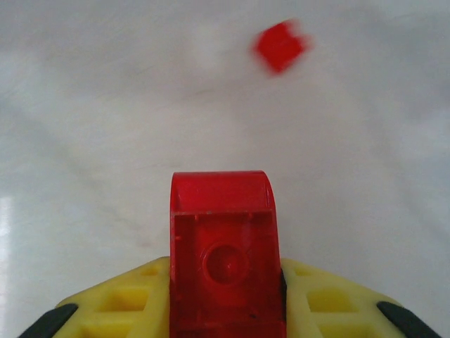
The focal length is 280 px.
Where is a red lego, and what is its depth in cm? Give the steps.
Position in the image: (227, 284)
Opposite edges: (171, 254), (278, 254)
Span in the image = 278 − 171 = 107 px
Real span ≈ 2.9 cm
Distance = focal length × real span / span in the image = 280 × 2.9 / 107 = 7.6 cm
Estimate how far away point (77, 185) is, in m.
0.163
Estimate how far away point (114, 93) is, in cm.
18.6
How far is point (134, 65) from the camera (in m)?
0.196
